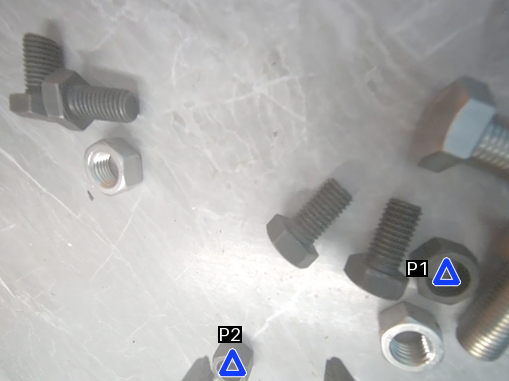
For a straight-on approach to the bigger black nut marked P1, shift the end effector 7.5 centimeters right and 2.1 centimeters up.
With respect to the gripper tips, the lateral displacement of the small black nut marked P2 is 1.7 centimeters left.
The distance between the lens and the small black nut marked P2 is 14.3 centimeters.
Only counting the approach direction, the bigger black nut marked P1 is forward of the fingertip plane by 2.7 centimeters.
